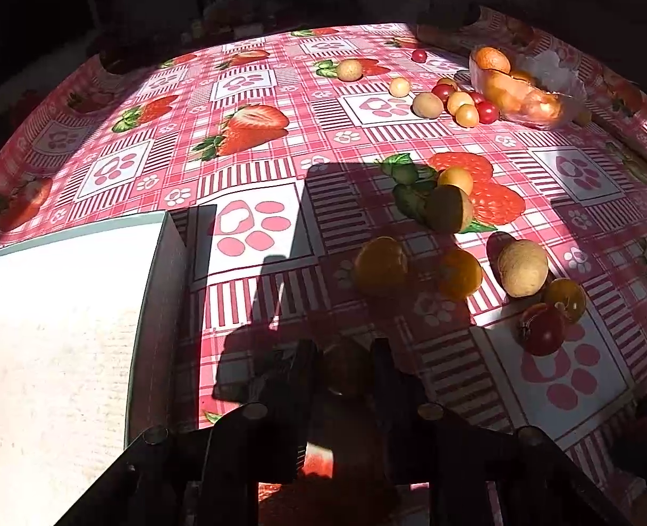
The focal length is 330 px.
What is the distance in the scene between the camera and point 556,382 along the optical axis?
0.356 feet

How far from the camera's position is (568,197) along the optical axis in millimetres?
178

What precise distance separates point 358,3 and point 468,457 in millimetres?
2492

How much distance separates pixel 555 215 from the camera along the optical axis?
0.17 metres

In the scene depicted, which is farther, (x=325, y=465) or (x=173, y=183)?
(x=173, y=183)

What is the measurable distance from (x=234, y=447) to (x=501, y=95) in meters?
0.30

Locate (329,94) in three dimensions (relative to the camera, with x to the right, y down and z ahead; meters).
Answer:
(0.004, -0.160, 0.285)

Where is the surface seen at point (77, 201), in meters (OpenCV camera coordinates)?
(-0.212, -0.053, 0.220)

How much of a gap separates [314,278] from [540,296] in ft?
0.37

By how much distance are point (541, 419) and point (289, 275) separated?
13.1cm

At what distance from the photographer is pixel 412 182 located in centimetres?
19.3

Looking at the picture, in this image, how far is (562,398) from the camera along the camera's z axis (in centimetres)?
10.3

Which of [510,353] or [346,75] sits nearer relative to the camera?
[510,353]

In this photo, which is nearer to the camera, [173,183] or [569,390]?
[569,390]

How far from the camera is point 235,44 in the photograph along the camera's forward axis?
47.0 centimetres

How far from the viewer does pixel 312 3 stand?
5.564ft

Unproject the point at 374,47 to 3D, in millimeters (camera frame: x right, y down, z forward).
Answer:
(69, -315, 400)

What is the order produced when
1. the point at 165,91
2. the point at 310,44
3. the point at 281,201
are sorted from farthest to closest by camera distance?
the point at 310,44 → the point at 165,91 → the point at 281,201

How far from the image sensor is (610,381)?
102 mm

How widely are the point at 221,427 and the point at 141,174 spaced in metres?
0.23

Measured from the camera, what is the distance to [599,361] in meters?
0.11

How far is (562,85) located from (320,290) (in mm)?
347

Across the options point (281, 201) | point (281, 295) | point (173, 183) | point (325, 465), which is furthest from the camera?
point (173, 183)
